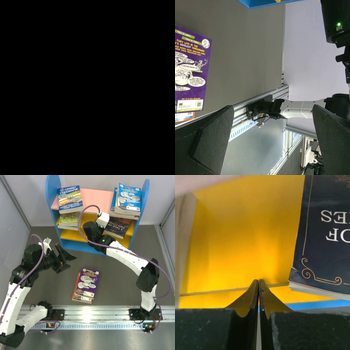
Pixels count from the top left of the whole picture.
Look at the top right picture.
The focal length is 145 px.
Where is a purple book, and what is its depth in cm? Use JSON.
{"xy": [179, 70], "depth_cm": 32.5}
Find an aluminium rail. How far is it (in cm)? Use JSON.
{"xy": [240, 112], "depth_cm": 58.8}
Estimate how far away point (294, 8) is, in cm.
81.0
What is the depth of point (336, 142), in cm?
9.3
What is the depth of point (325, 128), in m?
0.11
